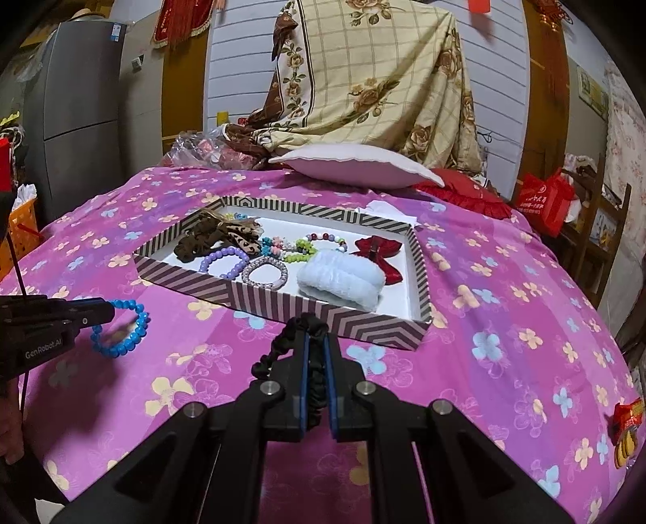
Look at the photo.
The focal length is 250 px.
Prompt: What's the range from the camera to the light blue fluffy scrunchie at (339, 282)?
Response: ~0.229 metres

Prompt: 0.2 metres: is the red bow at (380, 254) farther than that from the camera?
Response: Yes

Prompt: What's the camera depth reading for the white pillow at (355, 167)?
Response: ~0.553 metres

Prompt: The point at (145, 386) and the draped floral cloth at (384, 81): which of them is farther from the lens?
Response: The draped floral cloth at (384, 81)

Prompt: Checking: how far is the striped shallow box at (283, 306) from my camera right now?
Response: ~0.213 metres

